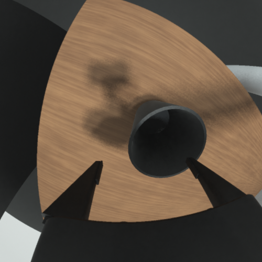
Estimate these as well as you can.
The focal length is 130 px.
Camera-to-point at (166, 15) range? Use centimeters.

57.4

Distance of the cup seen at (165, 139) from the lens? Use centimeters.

19.1

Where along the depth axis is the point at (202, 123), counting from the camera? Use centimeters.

11.2

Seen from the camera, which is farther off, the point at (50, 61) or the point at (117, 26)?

point at (50, 61)

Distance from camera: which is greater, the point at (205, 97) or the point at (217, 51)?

point at (217, 51)

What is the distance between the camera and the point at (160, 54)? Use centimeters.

16.2

